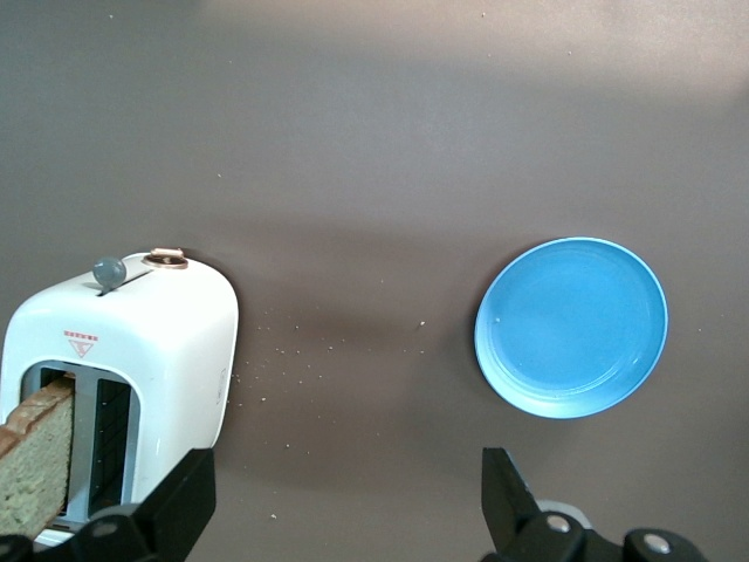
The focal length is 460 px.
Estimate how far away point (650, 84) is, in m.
0.435
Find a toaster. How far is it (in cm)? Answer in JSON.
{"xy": [144, 340], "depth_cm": 32.4}
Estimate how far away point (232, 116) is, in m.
0.441
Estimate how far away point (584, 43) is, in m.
0.426
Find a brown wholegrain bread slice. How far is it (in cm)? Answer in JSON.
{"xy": [38, 430], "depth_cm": 30.9}
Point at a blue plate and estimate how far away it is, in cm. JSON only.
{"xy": [574, 319], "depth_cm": 48.3}
